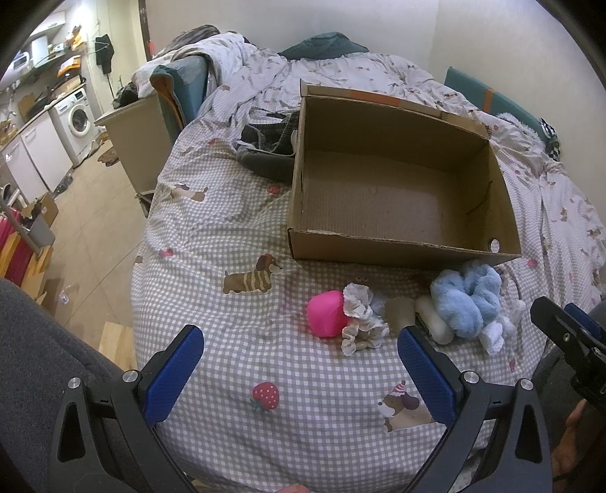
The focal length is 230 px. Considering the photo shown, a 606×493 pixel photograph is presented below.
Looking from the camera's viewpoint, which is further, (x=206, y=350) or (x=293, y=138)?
(x=293, y=138)

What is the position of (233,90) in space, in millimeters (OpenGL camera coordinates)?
(-194, 485, -533)

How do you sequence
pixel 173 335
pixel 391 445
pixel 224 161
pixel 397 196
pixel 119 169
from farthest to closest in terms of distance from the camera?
pixel 119 169, pixel 224 161, pixel 397 196, pixel 173 335, pixel 391 445

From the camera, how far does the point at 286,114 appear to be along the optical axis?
519 millimetres

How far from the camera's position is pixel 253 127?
0.376 m

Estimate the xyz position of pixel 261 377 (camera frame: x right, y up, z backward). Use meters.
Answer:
(-0.032, -0.100, -0.174)

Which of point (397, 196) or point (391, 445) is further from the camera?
point (397, 196)

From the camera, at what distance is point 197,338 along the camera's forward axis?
0.343 ft

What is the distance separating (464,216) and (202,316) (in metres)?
0.393

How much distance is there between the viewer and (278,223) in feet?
0.982

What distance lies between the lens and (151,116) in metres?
0.552

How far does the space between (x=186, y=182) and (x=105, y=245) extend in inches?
39.42

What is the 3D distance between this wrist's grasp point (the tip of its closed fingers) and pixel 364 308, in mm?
86

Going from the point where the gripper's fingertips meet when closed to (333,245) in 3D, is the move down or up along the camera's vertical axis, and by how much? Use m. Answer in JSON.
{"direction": "up", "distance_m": 0.046}

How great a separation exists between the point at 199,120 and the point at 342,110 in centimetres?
37.3

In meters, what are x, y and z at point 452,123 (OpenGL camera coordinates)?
(0.294, 0.259, -0.324)

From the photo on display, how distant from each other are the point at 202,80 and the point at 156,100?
0.170 meters

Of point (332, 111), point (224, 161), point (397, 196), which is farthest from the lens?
point (224, 161)

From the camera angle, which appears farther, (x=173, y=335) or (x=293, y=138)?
(x=293, y=138)

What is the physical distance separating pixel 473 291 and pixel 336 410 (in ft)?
0.582

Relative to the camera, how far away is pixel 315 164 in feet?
1.065

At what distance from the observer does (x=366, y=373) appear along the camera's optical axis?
183 millimetres

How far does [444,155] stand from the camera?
0.288 meters

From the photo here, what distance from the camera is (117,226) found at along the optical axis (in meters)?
0.978

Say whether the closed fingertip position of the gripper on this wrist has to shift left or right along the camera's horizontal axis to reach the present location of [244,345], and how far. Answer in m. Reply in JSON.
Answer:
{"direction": "left", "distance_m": 0.050}

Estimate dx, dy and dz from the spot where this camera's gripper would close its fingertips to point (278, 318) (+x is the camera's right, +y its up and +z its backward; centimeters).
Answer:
(-2.1, -2.3, -8.6)

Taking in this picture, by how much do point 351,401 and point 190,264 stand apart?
232 millimetres
